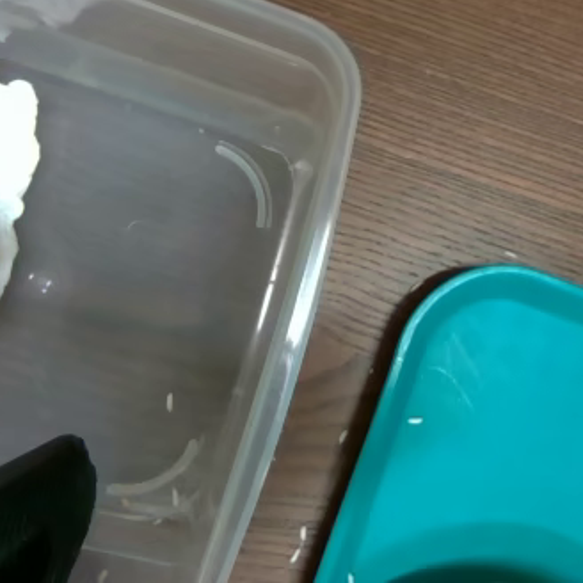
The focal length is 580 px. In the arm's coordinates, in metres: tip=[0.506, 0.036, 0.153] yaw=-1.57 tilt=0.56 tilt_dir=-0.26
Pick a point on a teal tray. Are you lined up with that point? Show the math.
Teal tray: pixel (550, 381)
Where the gripper would land: (309, 373)
Gap right in the picture: about 0.108 m
Gap up in the picture: about -0.004 m
Picture right, in the arm's axes = (cos(yaw), sin(yaw)) = (cos(-1.57), sin(-1.57)) = (0.001, -1.000)
Picture up, in the arm's axes = (-sin(yaw), cos(yaw)) = (1.000, 0.001)
Move = gap right * picture right + gap up * picture up = 0.108 * (0.001, -1.000) + (-0.004) * (1.000, 0.001) = (-0.004, -0.108) m
New position = tip + move = (0.506, 0.036) + (-0.004, -0.108) = (0.502, -0.072) m
Distance to move = sqrt((-0.004)^2 + (-0.108)^2) = 0.108 m
Lined up (within 0.02 m)? 0.108 >= 0.02, so no
